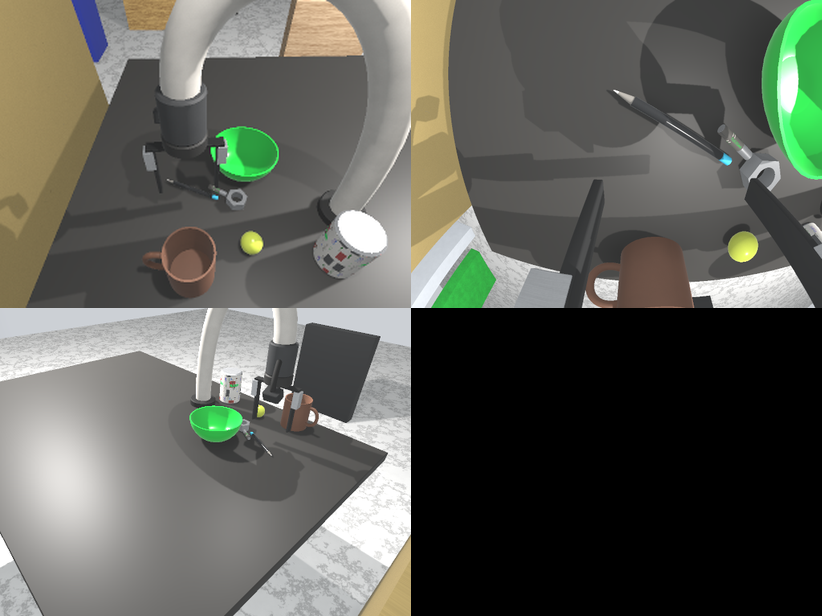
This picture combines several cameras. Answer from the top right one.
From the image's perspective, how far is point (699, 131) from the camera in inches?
6.45

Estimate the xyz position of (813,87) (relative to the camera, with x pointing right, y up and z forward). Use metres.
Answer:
(0.208, 0.072, 0.124)

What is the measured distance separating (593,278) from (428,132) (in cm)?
37.8

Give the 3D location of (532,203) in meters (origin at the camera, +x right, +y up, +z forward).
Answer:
(-0.100, -0.057, 0.214)

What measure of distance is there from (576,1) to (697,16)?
0.340ft

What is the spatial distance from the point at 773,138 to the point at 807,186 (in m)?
0.11

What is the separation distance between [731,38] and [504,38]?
0.686 ft

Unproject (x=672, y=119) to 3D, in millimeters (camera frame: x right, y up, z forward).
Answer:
(46, 28, 156)

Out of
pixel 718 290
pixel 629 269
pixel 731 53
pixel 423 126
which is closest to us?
pixel 731 53

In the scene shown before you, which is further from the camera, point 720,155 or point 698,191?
point 698,191

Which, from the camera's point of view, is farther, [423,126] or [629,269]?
[423,126]

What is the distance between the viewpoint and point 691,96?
0.503 feet

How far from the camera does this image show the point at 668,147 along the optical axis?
0.17 m

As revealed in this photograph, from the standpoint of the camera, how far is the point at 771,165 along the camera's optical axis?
0.480 ft

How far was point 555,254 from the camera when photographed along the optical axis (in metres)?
0.25

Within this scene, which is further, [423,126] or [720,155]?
[423,126]

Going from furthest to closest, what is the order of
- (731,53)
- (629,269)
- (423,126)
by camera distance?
(423,126) > (629,269) > (731,53)

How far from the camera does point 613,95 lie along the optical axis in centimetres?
16.1

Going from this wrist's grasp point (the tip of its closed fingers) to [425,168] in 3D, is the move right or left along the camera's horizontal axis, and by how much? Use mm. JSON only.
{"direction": "left", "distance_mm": 406}

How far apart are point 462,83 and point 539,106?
11.1 cm

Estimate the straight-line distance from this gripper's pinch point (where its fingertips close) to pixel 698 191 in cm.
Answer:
7.5

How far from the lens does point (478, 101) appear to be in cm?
17.4

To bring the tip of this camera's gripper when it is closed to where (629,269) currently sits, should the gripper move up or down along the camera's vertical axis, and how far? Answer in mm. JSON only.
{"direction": "down", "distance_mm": 98}

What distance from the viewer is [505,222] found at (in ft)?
0.77

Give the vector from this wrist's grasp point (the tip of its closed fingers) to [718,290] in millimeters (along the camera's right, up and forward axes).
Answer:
(866, -1253, 1207)

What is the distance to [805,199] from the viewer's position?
178 mm

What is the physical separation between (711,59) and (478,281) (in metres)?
2.31
